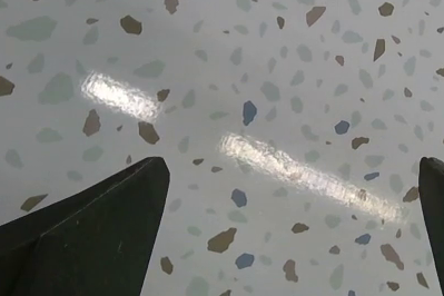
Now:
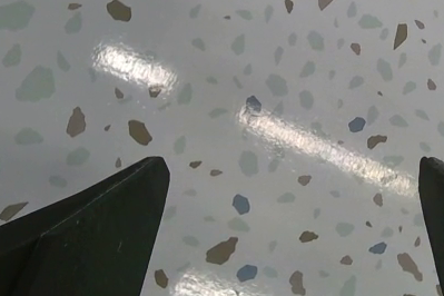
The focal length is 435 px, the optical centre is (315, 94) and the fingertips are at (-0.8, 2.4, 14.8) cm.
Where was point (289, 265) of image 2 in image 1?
[283, 254]
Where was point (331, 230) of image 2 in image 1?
[320, 222]
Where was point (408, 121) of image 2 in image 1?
[388, 125]
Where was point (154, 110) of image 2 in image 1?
[161, 113]
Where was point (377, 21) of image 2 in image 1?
[358, 37]
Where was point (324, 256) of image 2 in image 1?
[314, 246]
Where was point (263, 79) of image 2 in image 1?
[258, 86]
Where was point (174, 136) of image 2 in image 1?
[179, 136]
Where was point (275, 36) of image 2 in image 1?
[268, 48]
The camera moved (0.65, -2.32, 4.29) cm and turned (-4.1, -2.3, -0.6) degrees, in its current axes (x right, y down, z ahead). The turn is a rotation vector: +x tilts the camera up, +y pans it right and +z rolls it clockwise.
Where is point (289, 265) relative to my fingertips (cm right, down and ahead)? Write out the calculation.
Same point in image 1: (283, 254)
Lens distortion: small
Corrected for the turn = (283, 254) rotated by (4.1, 2.3, 0.6) degrees = (300, 219)
Shift in y = 219 - 265 = -46 px
Pixels from centre = 219 - 94 = 125 px
Depth = (focal length × move down - pixels from centre × move ahead) / shift = (435 × (-2.32) - 125 × 4.29) / (-46) = (-1009.2 - 536.25) / (-46) = -1545.45 / (-46) = 33.6 cm
Right of the camera = (x - centre x) × depth / focal length = (289 - 315) × 33.6 / 435 = -2.0 cm
Down from the camera = (y - centre y) × depth / focal length = (265 - 94) × 33.6 / 435 = 13.2 cm
Offset = (right, down, depth) - fingertips = (-2.0, 13.2, 33.6) - (-0.8, 2.4, 14.8) = (-1.2, 10.8, 18.8) cm
Between the fingers? no
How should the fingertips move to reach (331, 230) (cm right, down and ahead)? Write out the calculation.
Same point in image 1: (320, 222)
Lens distortion: small
Corrected for the turn = (320, 222) rotated by (4.1, 2.3, 0.6) degrees = (336, 189)
Shift in y = 189 - 230 = -41 px
Pixels from centre = 189 - 94 = 95 px
Depth = (focal length × move down - pixels from centre × move ahead) / shift = (435 × (-2.32) - 95 × 4.29) / (-41) = (-1009.2 - 407.55) / (-41) = -1416.75 / (-41) = 34.6 cm
Right of the camera = (x - centre x) × depth / focal length = (331 - 315) × 34.6 / 435 = 1.3 cm
Down from the camera = (y - centre y) × depth / focal length = (230 - 94) × 34.6 / 435 = 10.8 cm
Offset = (right, down, depth) - fingertips = (1.3, 10.8, 34.6) - (-0.8, 2.4, 14.8) = (2.1, 8.4, 19.8) cm
Between the fingers? no
